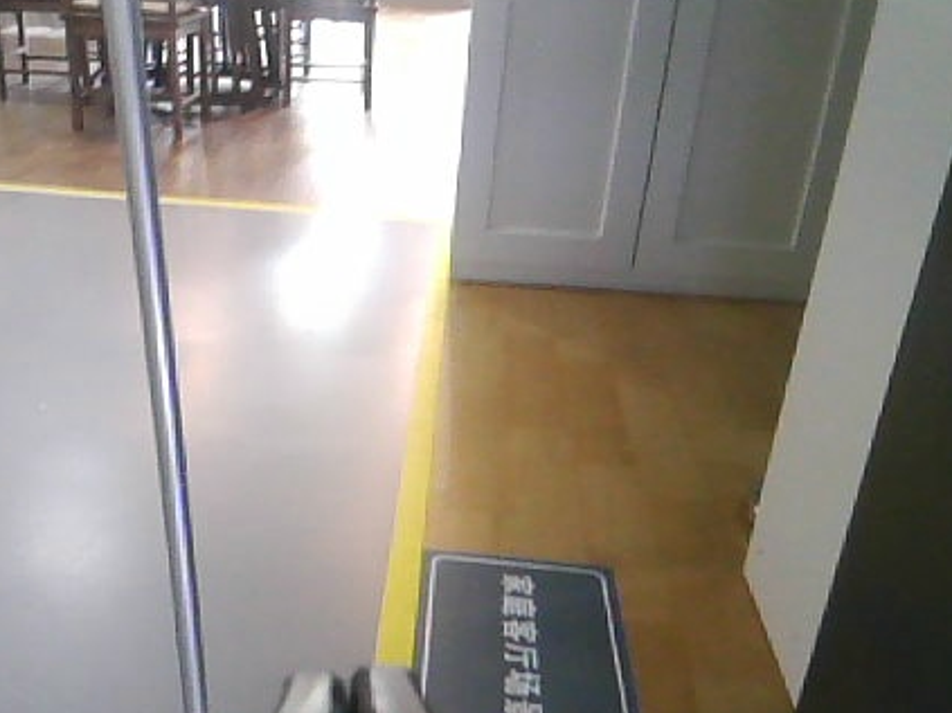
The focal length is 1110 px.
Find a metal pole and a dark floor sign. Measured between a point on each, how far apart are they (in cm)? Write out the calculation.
Metal pole: at (169, 419), depth ≈ 93.7 cm
Dark floor sign: at (523, 669), depth ≈ 159.5 cm
Difference in the image plane ≈ 53.0 cm
Depth difference = 159.5 - 93.7 = 65.8 cm
Distance = sqrt(difference in the image plane^2 + depth difference^2) = sqrt(53.0^2 + 65.8^2) = 84.5 cm
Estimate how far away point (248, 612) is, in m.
1.71
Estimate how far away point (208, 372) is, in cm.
252.6
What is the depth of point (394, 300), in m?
2.96
